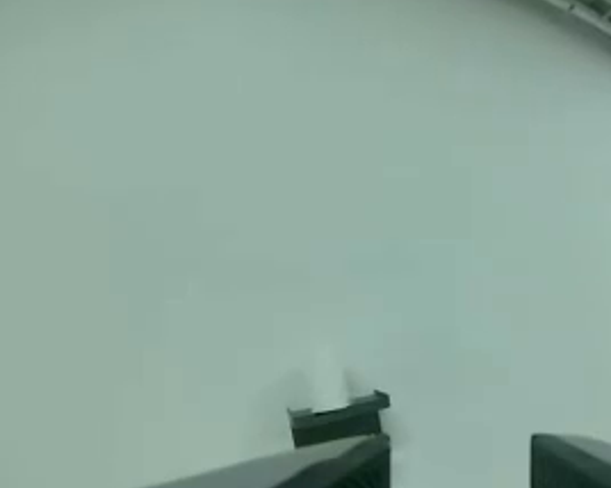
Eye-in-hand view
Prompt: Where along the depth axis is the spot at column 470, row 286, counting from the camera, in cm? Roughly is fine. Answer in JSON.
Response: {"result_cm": 71}

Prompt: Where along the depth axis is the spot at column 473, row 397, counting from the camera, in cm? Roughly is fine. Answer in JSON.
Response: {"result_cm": 63}

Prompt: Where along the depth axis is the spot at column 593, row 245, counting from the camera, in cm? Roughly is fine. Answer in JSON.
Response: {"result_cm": 82}

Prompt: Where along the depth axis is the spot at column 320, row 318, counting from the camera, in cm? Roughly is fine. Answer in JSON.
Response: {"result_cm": 65}

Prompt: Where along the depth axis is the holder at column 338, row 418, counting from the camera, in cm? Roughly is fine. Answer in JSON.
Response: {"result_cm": 52}

